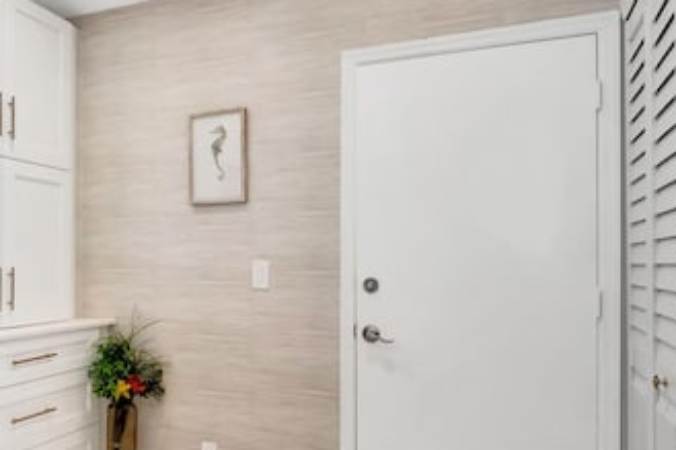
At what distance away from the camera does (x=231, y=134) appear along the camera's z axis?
9.62 feet

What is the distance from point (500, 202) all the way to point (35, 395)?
1992mm

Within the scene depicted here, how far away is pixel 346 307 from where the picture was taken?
2.74m

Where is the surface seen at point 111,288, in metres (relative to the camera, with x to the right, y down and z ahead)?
(-1.10, 0.31, 3.07)

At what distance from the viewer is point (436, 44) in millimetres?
2692

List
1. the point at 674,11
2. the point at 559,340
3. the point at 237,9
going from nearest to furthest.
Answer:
the point at 674,11
the point at 559,340
the point at 237,9

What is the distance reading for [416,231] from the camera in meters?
2.68

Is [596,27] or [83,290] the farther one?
[83,290]

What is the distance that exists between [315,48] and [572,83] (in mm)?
1000

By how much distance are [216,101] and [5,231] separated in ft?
3.58

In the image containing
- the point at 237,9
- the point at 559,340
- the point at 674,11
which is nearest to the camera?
the point at 674,11

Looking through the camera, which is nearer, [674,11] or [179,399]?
[674,11]

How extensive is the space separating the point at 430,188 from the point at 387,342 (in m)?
0.63

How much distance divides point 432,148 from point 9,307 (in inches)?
73.5

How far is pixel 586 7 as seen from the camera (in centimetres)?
259

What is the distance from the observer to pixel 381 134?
2.74 metres

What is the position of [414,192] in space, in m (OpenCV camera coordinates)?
(0.28, -0.12, 2.69)

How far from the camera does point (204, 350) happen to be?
2939 millimetres

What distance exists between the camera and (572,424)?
249cm

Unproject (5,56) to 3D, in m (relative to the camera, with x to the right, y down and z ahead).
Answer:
(-1.41, -0.72, 2.67)

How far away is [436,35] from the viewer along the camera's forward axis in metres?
2.72

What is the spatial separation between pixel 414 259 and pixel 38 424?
5.52ft

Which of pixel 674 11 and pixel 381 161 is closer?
pixel 674 11
